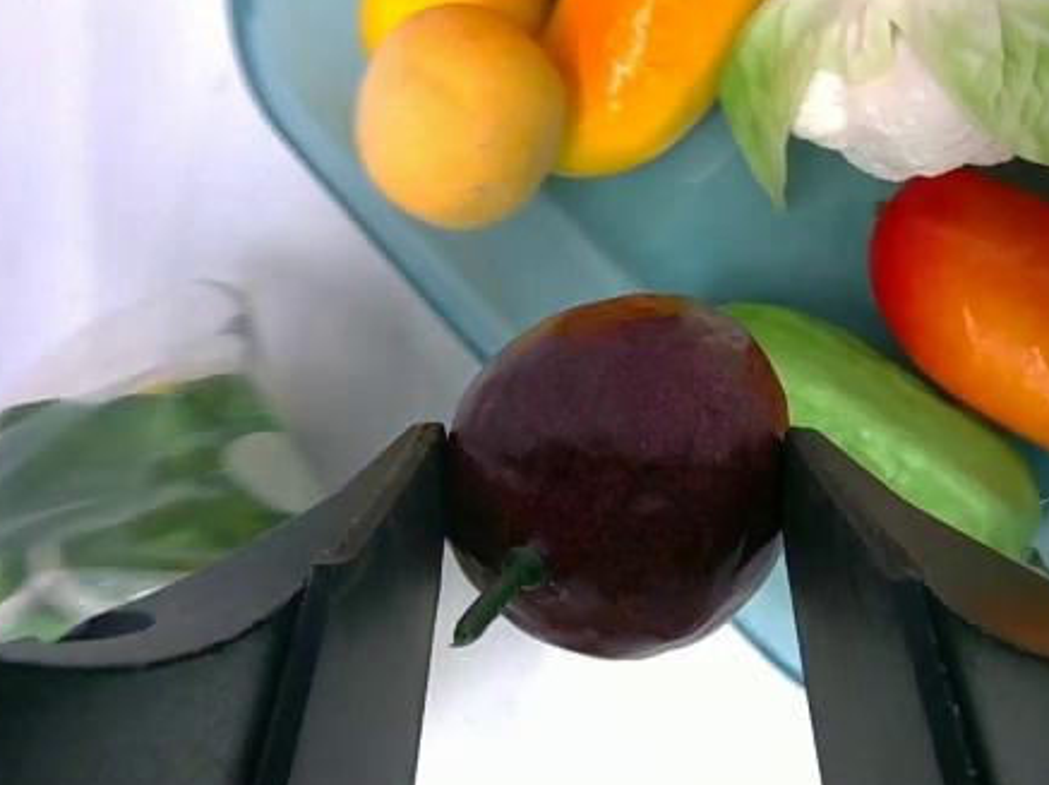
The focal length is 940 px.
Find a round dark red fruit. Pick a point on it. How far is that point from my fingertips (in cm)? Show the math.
Where the fingertips would meet: pixel (615, 449), depth ≈ 14.9 cm
Round dark red fruit: pixel (618, 462), depth ≈ 12.9 cm
Forward = object depth − fingertip depth = 12.9 − 14.9 = -2.0 cm
Right of the fingertips ≈ 0.1 cm
Down from the fingertips ≈ -0.1 cm
Straight-line distance = √(forward² + right² + down²) = √((-2.0)² + 0.1² + (-0.1)²) = 2.0 cm
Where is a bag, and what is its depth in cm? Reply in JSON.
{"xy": [80, 474], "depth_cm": 23.1}
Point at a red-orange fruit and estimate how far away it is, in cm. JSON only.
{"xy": [1040, 332], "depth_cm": 25.0}
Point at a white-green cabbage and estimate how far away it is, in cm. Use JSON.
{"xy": [978, 6], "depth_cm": 22.2}
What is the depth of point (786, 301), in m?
0.33
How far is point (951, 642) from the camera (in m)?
0.07
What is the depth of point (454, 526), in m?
0.14
